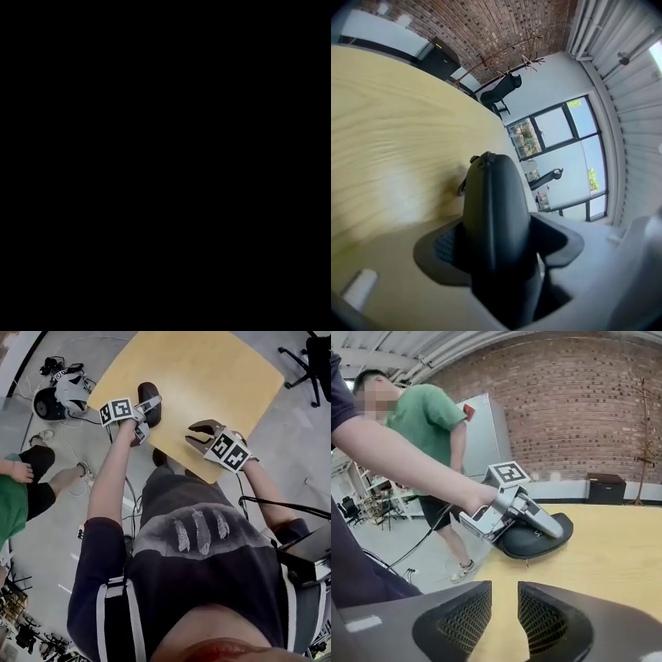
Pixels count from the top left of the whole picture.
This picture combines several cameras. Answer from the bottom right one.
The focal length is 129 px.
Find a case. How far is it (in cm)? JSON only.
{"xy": [541, 540], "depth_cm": 21.7}
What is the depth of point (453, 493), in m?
0.225
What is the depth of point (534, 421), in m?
1.449
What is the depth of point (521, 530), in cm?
23.0
